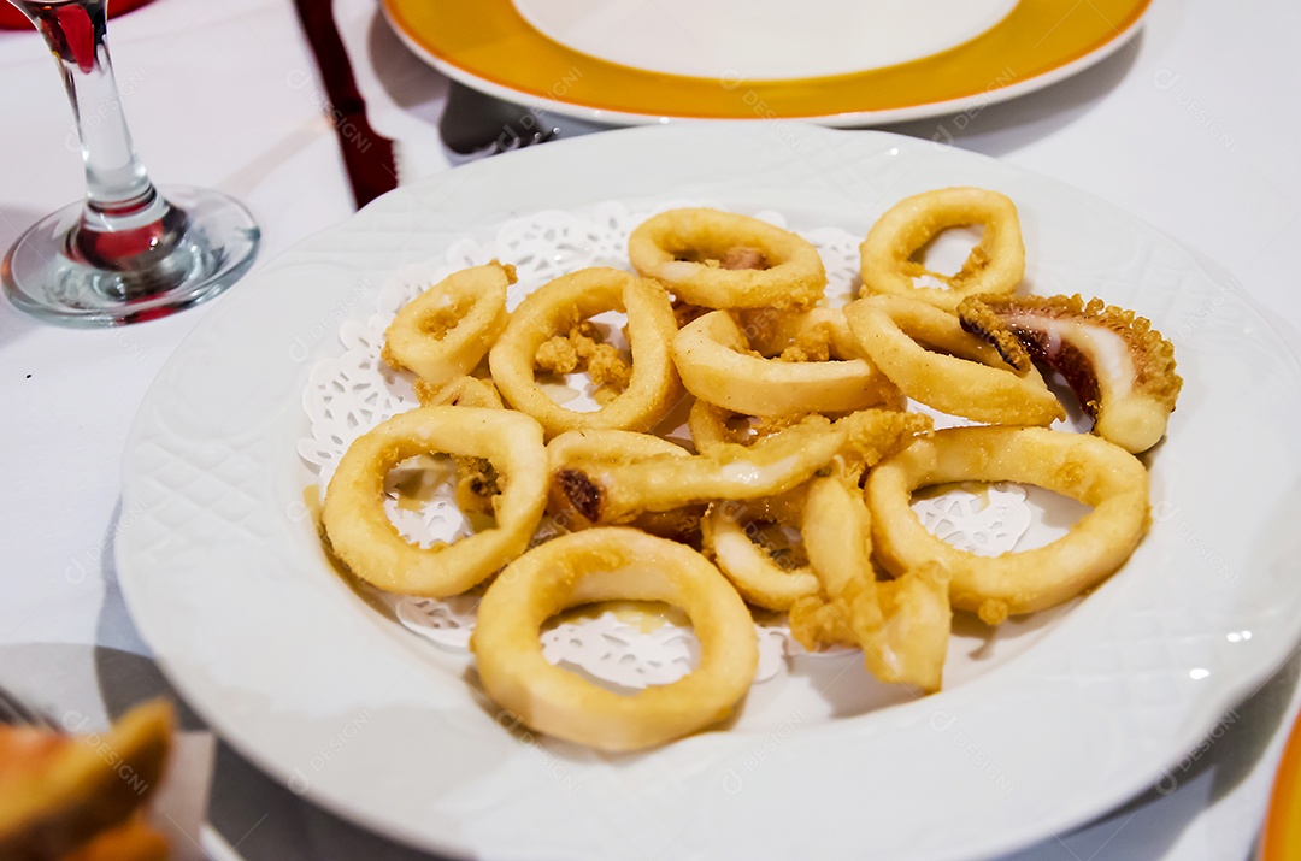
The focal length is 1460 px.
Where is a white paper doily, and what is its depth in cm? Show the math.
Position in the image: (439, 519)
Edge pixels: (313, 369), (1006, 550)
Size in the image = √((1006 − 313)² + (550 − 369)²) = 716 px
Physical size ≈ 16.8 cm
Distance from the camera = focal length × physical size / size in the image = 1460 × 16.8 / 716 = 34.3 cm
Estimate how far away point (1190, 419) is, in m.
0.323
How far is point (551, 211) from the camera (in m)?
0.401
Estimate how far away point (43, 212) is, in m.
0.440
